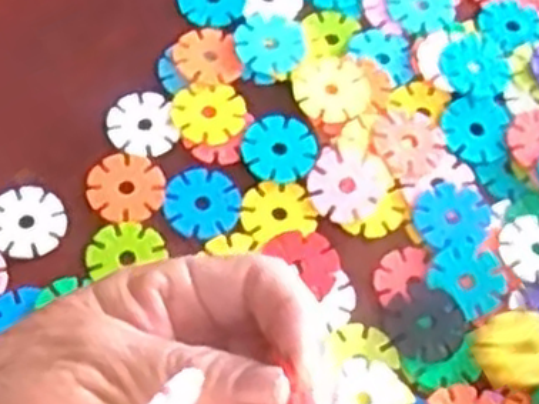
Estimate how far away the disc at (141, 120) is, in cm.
40.6
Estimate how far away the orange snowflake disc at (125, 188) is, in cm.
39.2
